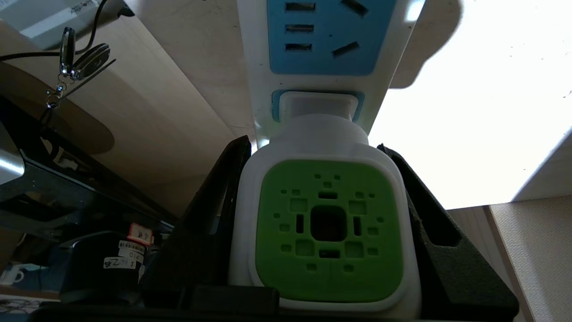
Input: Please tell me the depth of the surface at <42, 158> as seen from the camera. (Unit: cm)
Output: 29.7 centimetres
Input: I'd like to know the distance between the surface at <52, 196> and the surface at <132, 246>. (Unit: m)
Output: 0.117 metres
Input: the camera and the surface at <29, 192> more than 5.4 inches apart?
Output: Yep
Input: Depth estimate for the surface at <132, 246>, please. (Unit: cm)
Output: 40.0 centimetres
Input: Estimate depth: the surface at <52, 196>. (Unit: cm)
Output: 33.5 centimetres
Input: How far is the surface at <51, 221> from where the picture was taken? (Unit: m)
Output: 0.377 metres
